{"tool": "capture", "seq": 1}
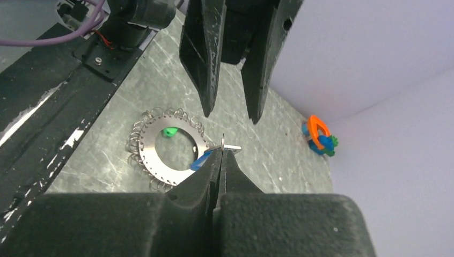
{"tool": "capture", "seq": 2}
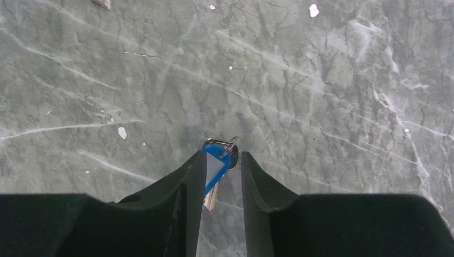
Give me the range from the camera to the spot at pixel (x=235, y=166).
Depth: 161 mm.

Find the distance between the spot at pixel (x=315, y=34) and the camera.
Estimated at 142 mm.

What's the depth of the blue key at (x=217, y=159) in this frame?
The depth is 156 mm.

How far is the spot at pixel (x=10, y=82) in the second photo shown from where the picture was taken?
144 mm, roughly.

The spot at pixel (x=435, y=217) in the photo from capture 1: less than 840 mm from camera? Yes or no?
yes

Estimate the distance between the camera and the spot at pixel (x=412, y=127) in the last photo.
Its depth is about 159 mm.

